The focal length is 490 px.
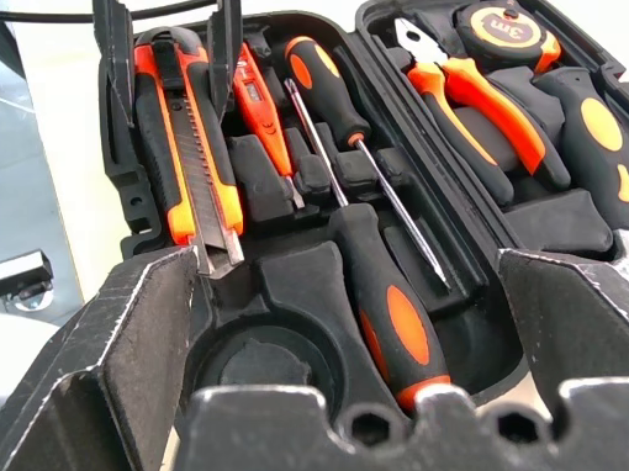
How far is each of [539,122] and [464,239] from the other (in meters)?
0.097

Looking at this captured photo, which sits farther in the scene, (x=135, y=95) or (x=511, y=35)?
(x=511, y=35)

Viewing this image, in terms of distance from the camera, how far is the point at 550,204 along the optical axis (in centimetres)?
23.4

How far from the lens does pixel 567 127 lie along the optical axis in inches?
10.36

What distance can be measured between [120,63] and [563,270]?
205 millimetres

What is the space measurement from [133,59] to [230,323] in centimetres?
13.2

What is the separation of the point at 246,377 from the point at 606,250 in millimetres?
170

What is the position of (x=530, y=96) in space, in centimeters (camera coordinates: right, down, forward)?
(12.1, -7.8, 27.4)

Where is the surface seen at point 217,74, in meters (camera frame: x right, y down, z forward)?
(-0.045, -0.075, 0.230)

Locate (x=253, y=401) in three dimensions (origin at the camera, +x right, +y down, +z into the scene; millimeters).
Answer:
(-6, 17, 50)

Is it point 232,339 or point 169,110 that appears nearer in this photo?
point 232,339

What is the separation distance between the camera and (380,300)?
19.5 cm

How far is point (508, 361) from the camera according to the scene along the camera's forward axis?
188 mm

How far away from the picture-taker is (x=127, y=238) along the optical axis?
0.197m

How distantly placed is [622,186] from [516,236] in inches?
2.71

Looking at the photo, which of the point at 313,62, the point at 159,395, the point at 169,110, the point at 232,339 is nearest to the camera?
the point at 159,395

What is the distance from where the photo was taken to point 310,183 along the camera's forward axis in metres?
0.229

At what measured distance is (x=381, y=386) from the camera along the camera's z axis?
0.583ft

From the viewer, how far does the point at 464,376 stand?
0.191 meters

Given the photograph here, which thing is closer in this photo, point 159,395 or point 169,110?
point 159,395

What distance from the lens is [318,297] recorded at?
19.6cm

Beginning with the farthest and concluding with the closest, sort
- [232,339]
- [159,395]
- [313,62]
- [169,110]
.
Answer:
[313,62] → [169,110] → [232,339] → [159,395]

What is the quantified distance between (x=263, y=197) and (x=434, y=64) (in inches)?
5.56
